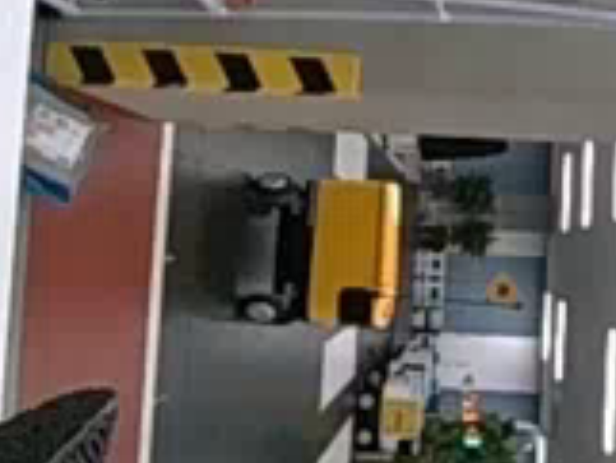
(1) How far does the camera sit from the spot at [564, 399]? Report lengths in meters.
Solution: 9.21 metres
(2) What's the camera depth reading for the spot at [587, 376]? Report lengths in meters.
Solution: 9.12 metres
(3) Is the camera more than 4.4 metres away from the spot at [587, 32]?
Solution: no
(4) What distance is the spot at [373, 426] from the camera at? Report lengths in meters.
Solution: 8.93 metres
